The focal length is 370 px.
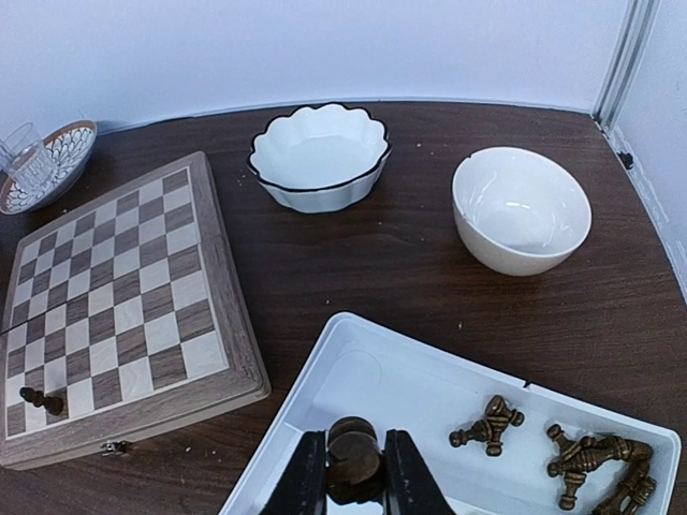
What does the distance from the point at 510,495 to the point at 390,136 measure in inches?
14.72

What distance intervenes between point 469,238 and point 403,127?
8.34 inches

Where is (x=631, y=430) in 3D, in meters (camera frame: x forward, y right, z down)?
(0.175, 0.192, 0.119)

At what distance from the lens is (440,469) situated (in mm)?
208

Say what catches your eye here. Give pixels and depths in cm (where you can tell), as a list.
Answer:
- scalloped white bowl (319, 157): 38.4 cm
- glass (37, 161)
- plain white bowl (521, 208): 30.4 cm
- white tray (430, 376): 24.6 cm

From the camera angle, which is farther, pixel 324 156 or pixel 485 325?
pixel 324 156

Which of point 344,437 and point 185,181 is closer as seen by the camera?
point 344,437

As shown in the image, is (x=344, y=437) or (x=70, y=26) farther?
(x=70, y=26)

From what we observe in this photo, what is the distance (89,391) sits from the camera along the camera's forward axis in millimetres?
230

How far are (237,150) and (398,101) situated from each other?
218 millimetres

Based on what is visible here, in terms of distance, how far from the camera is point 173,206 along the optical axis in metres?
0.337

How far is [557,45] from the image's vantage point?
1.258ft

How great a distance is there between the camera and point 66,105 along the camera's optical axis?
47.8 cm

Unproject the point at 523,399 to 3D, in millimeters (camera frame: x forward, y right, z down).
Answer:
(210, 116, 96)

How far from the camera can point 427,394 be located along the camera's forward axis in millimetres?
239

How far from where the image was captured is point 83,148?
46.2 cm

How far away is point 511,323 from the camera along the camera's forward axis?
0.267 meters

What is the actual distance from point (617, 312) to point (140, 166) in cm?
57.2
